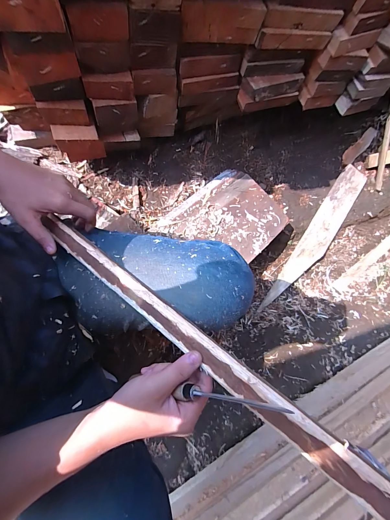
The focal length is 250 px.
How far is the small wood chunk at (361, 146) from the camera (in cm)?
113.6
